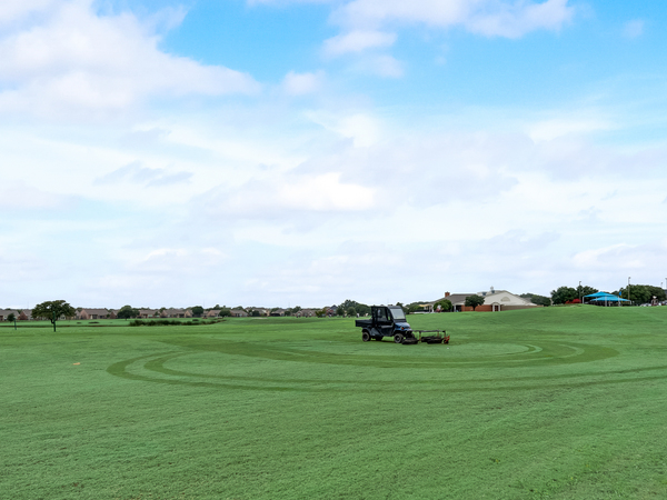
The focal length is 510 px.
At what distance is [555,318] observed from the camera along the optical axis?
152 ft

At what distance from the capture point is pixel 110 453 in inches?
278

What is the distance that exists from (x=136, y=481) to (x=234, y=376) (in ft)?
29.5

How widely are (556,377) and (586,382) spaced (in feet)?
3.45

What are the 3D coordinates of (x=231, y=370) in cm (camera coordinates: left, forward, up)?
(310, 1616, -385)

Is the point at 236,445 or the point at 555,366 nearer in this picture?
the point at 236,445

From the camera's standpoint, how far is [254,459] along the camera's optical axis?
6.51 metres

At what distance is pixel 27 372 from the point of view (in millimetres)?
16758

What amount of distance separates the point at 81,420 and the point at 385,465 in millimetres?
6018

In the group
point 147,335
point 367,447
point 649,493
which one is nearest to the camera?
point 649,493

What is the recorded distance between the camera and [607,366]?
47.6 ft

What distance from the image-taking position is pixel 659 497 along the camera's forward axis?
4.53m

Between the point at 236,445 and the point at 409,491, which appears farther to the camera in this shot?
the point at 236,445

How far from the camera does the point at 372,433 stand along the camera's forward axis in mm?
7541

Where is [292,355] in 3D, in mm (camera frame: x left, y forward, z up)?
(1546, 20634, -4330)

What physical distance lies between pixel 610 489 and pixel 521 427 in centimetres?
274

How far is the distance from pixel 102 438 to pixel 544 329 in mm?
33700

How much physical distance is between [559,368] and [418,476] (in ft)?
34.7

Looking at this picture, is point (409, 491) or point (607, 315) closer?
point (409, 491)

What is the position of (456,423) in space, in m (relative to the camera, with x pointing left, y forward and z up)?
(-2.02, 7.97, -2.86)

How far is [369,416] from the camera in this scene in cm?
880

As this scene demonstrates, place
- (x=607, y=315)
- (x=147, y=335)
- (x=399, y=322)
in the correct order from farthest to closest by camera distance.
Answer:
(x=607, y=315)
(x=147, y=335)
(x=399, y=322)

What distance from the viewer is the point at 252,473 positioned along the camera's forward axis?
5.93m
